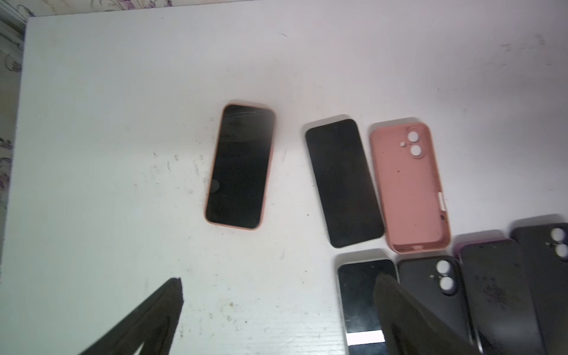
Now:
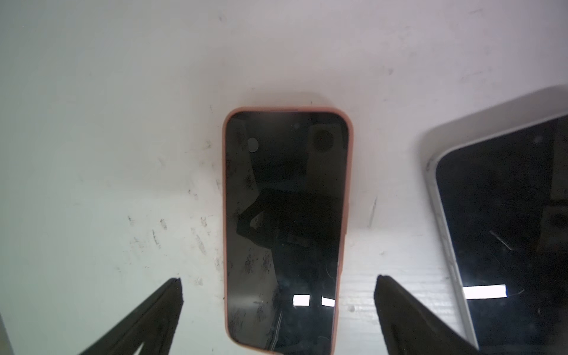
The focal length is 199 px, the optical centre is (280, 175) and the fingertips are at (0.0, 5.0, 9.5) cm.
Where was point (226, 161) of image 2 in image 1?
[221, 125]
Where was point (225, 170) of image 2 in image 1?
[219, 132]
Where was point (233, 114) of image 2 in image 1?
[229, 105]
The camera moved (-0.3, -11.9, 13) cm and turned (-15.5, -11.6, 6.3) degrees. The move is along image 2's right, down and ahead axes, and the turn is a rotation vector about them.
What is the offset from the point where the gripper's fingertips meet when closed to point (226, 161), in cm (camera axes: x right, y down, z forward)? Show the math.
Match in image 1: (221, 125)
Lens distortion: small
Without the rotation = (221, 125) rotated by (15.5, 11.6, -6.3) degrees = (251, 71)
Shift in y = 71 − 161 = -90 px
Pixels from centre = 71 − 175 = -104 px
Depth = (focal length × move down − pixels from centre × move ahead) / shift = (199 × (-11.9) − (-104) × 13) / (-90) = (-2368.1 − (-1352)) / (-90) = -1016.1 / (-90) = 11.3 cm
Right of the camera = (x − centre x) × depth / focal length = (226 − 280) × 11.3 / 199 = -3.1 cm
Down from the camera = (y − centre y) × depth / focal length = (161 − 175) × 11.3 / 199 = -0.8 cm
From the fingertips = (right, down, depth) − fingertips = (-3.1, -0.8, 11.3) − (0.0, 5.0, 9.5) = (-3.1, -5.8, 1.8) cm
Between the fingers? no
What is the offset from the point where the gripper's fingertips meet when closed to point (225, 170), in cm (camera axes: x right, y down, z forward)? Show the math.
Match in image 1: (219, 132)
Lens distortion: small
Without the rotation = (219, 132) rotated by (15.5, 11.6, -6.3) degrees = (250, 79)
Shift in y = 79 − 170 = -91 px
Pixels from centre = 79 − 175 = -96 px
Depth = (focal length × move down − pixels from centre × move ahead) / shift = (199 × (-11.9) − (-96) × 13) / (-91) = (-2368.1 − (-1248)) / (-91) = -1120.1 / (-91) = 12.3 cm
Right of the camera = (x − centre x) × depth / focal length = (225 − 280) × 12.3 / 199 = -3.4 cm
Down from the camera = (y − centre y) × depth / focal length = (170 − 175) × 12.3 / 199 = -0.3 cm
From the fingertips = (right, down, depth) − fingertips = (-3.4, -0.3, 12.3) − (0.0, 5.0, 9.5) = (-3.4, -5.3, 2.8) cm
Between the fingers? no
